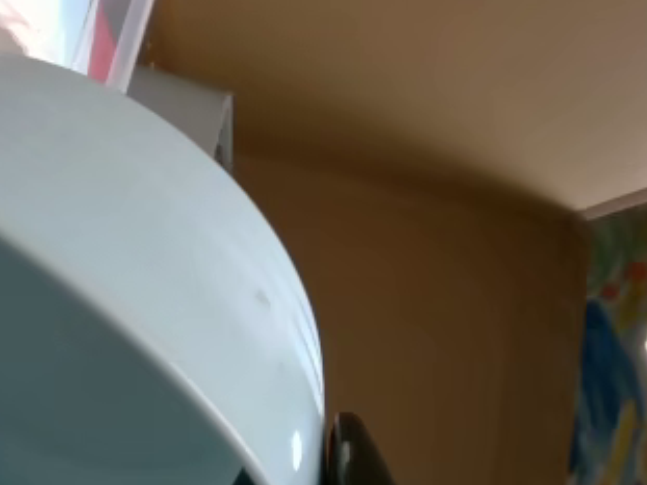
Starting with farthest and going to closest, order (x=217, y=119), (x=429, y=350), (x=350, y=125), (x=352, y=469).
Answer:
1. (x=429, y=350)
2. (x=350, y=125)
3. (x=217, y=119)
4. (x=352, y=469)

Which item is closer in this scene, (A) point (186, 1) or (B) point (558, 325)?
(A) point (186, 1)

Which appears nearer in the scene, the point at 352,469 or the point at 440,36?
the point at 352,469

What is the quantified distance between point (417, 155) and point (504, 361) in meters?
0.461

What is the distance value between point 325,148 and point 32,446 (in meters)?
0.955

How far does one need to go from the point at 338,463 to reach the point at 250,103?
2.962 feet

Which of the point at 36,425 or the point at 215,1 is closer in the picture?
the point at 36,425

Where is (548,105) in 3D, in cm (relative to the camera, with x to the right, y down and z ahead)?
(26.5, -16.3, 78.9)

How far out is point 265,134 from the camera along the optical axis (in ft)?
3.463

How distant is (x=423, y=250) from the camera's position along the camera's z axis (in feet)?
4.097

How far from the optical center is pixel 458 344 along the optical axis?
1240 mm

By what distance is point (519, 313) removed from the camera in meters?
1.260

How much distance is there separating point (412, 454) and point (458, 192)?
0.467m

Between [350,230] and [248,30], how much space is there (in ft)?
1.799

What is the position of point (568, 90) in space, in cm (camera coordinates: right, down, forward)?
(27.5, -17.0, 74.7)

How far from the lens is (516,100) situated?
31.18 inches

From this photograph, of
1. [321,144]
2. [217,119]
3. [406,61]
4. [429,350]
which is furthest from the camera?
[429,350]

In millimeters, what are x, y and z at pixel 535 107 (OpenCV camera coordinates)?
(254, -162, 801)

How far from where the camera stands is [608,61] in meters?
0.672

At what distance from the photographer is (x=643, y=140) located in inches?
32.63

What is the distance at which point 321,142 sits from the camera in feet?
3.409

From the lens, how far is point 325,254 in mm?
1224

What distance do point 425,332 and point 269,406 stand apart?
1.186 m
